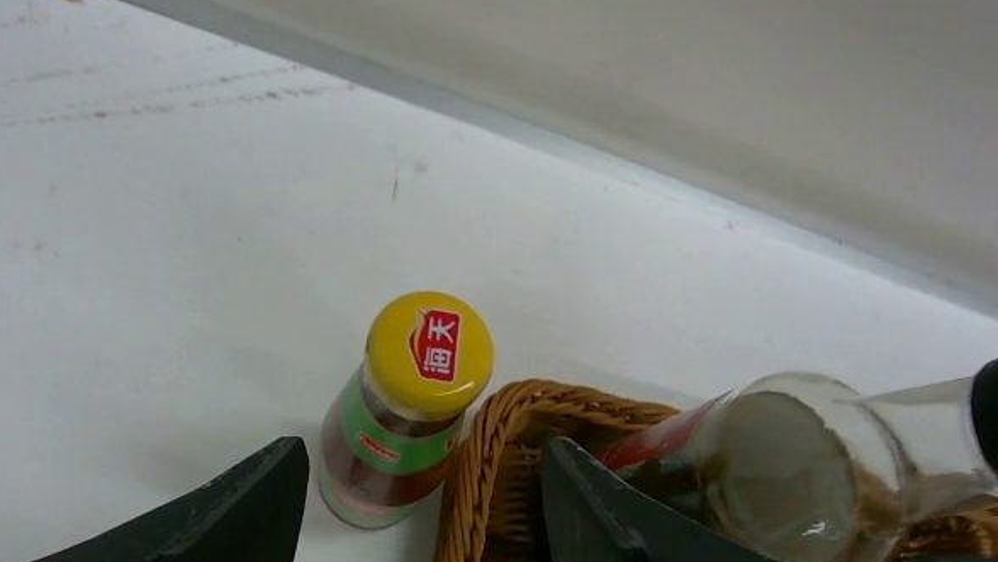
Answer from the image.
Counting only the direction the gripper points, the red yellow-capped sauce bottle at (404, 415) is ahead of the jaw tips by 2.0 centimeters.
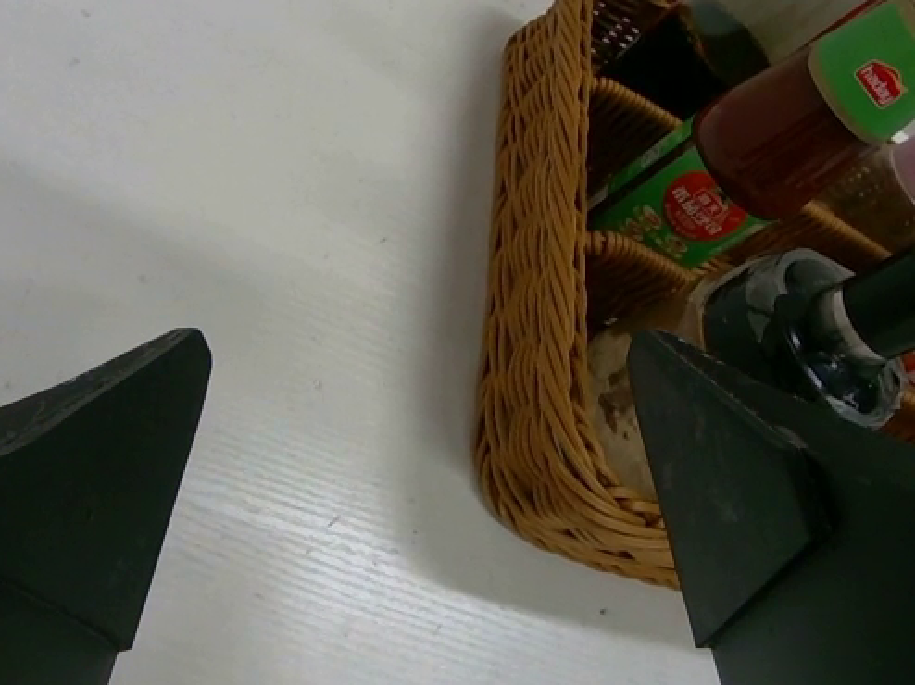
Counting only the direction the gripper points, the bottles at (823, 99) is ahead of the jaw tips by 10.9 centimeters.
